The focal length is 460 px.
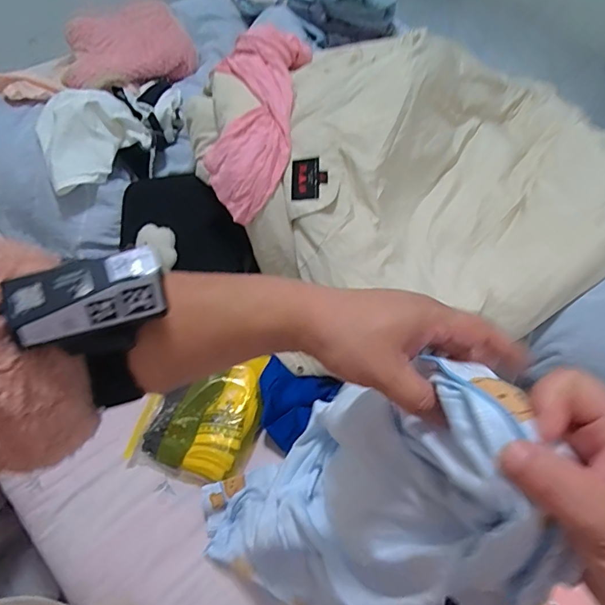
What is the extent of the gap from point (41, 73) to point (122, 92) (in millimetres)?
264

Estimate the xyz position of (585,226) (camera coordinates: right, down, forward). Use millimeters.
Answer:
(427, -115, 690)

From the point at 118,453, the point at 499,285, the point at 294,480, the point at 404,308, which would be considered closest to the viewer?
the point at 404,308

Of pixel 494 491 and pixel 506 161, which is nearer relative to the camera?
pixel 494 491

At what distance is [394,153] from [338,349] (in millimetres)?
533

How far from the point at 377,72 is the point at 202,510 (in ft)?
2.439

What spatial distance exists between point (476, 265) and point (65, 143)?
2.418ft

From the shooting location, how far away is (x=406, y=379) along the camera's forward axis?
0.259 meters

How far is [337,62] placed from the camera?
2.550ft

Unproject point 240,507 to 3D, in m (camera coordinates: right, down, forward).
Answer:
(-0.093, 0.309, 0.691)

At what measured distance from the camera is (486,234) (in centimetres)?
74.8

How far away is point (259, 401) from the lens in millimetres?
777

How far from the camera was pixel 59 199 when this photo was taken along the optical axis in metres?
0.822

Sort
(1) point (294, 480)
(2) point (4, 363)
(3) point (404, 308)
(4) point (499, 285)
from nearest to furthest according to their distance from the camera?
(2) point (4, 363) < (3) point (404, 308) < (1) point (294, 480) < (4) point (499, 285)

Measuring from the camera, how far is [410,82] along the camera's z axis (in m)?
0.710

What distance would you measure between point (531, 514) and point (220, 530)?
1.981 ft

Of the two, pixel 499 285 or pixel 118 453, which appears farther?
pixel 118 453

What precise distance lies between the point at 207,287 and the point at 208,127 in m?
0.595

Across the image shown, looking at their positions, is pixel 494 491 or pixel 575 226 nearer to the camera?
pixel 494 491

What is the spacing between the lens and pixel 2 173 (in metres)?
0.921

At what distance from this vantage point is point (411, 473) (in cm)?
29.7

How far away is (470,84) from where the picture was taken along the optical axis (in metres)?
0.837

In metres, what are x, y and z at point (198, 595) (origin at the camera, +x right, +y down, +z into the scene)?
(-0.151, 0.426, 0.670)
